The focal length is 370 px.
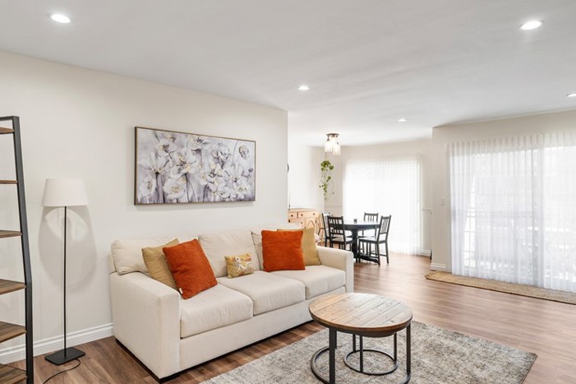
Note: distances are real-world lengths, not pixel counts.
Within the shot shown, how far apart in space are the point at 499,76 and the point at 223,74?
2.63 meters

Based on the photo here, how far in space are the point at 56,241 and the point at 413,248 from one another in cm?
686

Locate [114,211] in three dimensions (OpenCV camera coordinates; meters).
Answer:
(-1.66, 0.19, 3.45)

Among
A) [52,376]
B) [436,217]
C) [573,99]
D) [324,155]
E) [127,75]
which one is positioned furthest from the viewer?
[324,155]

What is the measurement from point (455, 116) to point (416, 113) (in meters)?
0.71

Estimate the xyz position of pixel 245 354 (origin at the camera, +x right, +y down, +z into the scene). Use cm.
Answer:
(-37, 138, 312)

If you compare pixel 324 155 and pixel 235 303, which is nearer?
pixel 235 303

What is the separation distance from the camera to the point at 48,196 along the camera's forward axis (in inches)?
111

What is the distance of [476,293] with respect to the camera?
16.3 ft

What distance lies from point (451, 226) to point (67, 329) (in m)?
5.54

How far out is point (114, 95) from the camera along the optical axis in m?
3.44

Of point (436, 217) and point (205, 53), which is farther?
point (436, 217)

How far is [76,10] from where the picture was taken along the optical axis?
7.10ft

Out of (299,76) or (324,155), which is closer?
(299,76)

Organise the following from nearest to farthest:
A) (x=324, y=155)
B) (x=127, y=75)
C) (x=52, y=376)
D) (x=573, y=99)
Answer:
(x=52, y=376) < (x=127, y=75) < (x=573, y=99) < (x=324, y=155)

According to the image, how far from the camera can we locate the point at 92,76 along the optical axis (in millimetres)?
3303

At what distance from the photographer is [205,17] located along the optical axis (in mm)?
2283

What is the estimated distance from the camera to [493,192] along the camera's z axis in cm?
569

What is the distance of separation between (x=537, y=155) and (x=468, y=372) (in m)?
3.78

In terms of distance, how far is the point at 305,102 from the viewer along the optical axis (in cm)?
455

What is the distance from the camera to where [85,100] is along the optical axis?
3.26m

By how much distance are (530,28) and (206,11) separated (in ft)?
6.98

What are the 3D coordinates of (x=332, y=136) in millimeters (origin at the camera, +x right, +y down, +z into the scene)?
(774, -988, 6441)
